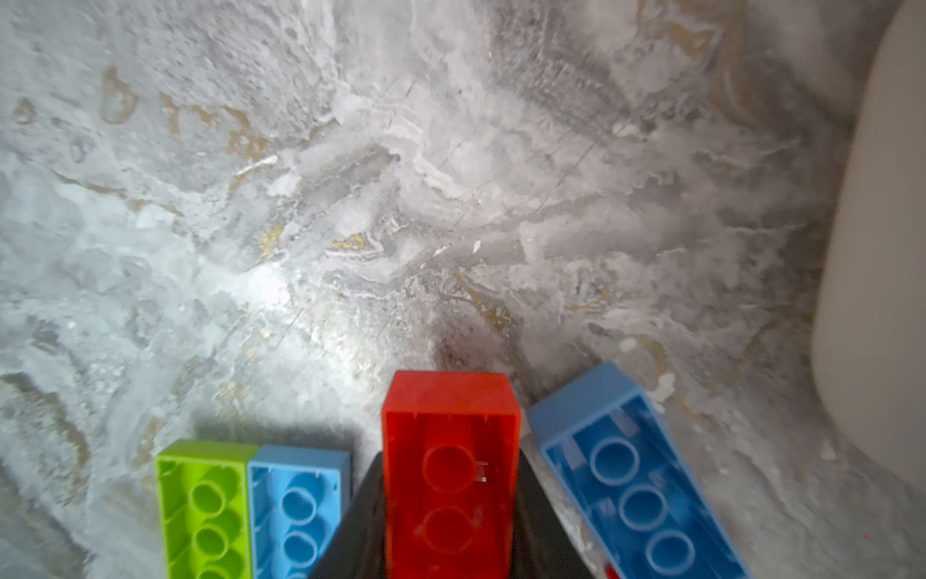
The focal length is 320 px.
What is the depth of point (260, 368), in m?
0.12
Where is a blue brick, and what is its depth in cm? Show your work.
Location: (637, 481)
Endpoints: (586, 521), (684, 465)
Size in pixels = √((684 − 586)² + (521 − 465)²) = 113 px
Real size ≈ 3.1 cm
Distance from the camera = focal length × real size / size in pixels = 320 × 3.1 / 113 = 8.8 cm
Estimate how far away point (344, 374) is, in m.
0.12
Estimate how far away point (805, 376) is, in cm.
10.5
